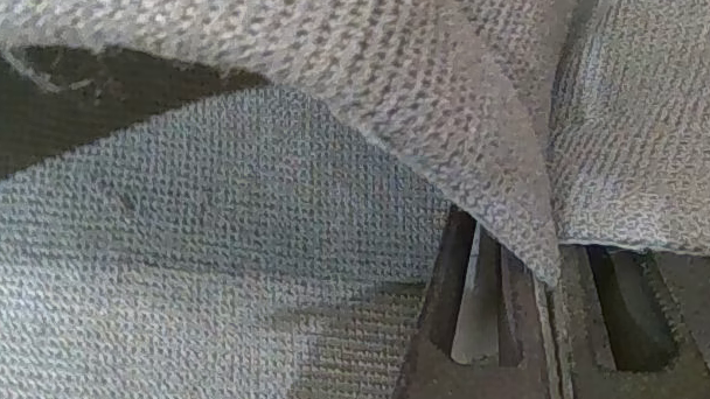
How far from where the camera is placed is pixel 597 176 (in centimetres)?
10.7

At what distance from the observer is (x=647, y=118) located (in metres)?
0.110

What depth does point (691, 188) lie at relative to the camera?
0.101 meters

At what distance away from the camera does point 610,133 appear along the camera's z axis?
4.34 inches
